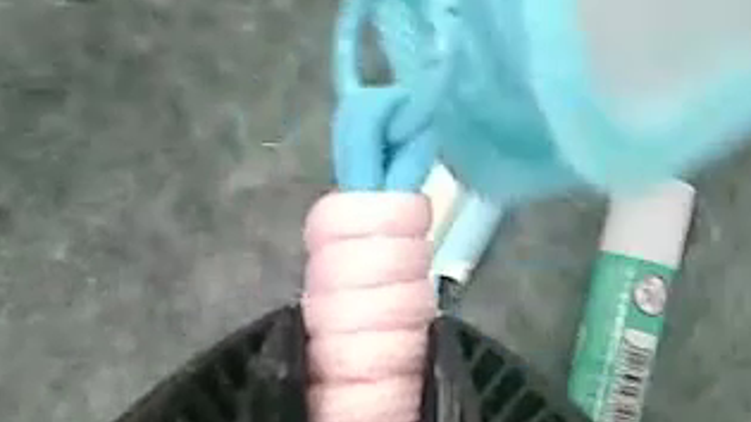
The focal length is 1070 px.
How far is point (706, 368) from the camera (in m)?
0.286
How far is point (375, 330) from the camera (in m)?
0.132
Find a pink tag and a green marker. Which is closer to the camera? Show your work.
Pink tag: pixel (368, 256), depth ≈ 13.5 cm
Green marker: pixel (625, 313), depth ≈ 27.8 cm
Comparison: 13.5 < 27.8
Closer to the camera: pink tag
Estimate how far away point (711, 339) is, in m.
0.288
